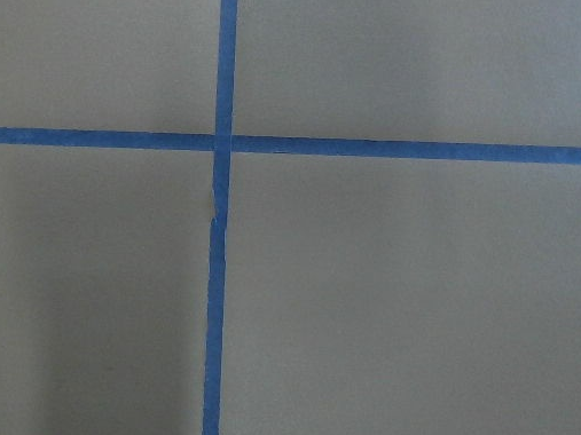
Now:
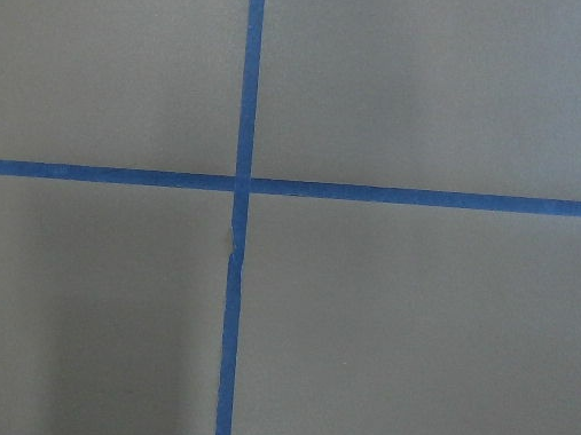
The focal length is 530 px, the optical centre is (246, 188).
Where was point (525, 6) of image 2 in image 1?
out of view
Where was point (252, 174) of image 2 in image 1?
[233, 131]
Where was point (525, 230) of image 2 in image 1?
[534, 182]
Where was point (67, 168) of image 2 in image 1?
[32, 132]
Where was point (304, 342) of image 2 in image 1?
[295, 311]
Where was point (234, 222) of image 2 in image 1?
[215, 184]
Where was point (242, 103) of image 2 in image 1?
[219, 54]
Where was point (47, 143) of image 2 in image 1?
[9, 106]
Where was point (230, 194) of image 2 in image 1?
[210, 153]
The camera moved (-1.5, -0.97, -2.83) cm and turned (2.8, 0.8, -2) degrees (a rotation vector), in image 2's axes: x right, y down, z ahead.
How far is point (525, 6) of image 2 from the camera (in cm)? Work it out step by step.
In image 1: out of view, so can't triangulate
Depth ≈ 35.3 cm
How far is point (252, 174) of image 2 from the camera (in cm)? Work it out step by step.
In image 1: (233, 131)
Lens distortion: small
With the camera's turn undone = (233, 131) rotated by (-2.8, -0.8, 2) degrees = (227, 157)
Parallax in x = 227 − 252 = -25 px
Pixels from centre = 227 − 246 = -19 px
Depth = (focal length × move right − pixels from centre × move ahead) / parallax = (530 × (-1.5) − (-19) × (-2.83)) / (-25) = (-795 − 53.77) / (-25) = -848.77 / (-25) = 34.0 cm
